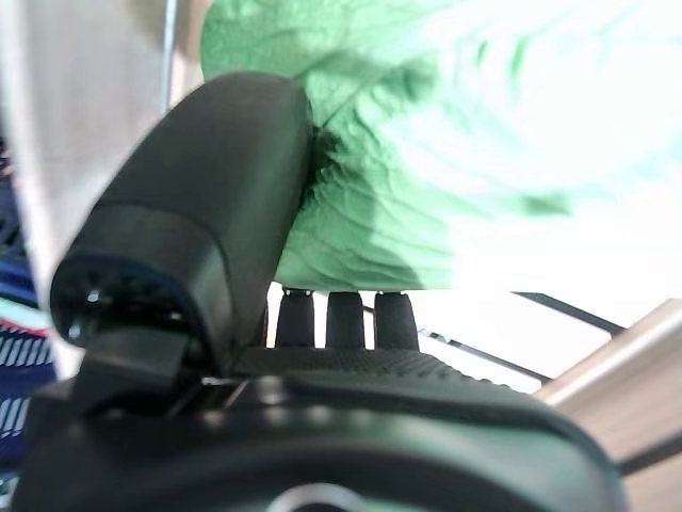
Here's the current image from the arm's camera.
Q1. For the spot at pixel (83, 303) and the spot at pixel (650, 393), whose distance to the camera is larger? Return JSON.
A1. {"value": "spot at pixel (650, 393)"}

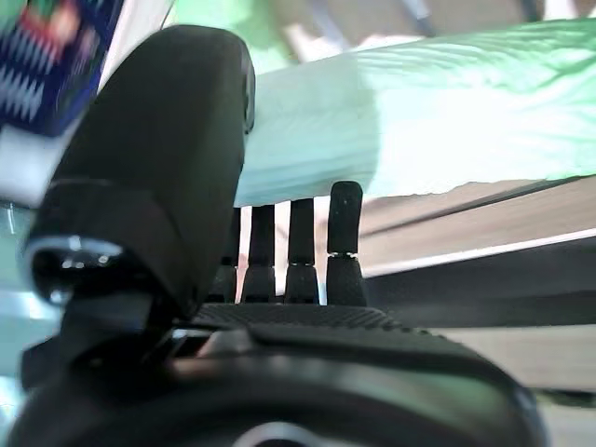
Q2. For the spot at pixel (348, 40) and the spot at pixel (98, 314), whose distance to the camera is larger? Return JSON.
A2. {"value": "spot at pixel (348, 40)"}

